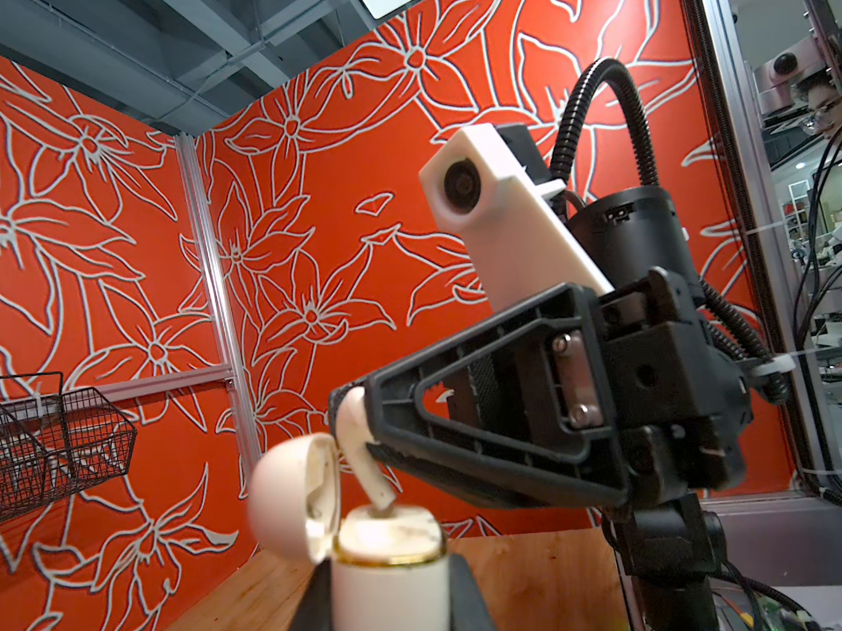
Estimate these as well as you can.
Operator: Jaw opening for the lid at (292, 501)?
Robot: Approximately 1.9 centimeters
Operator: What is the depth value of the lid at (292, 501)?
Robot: Approximately 8.1 centimeters
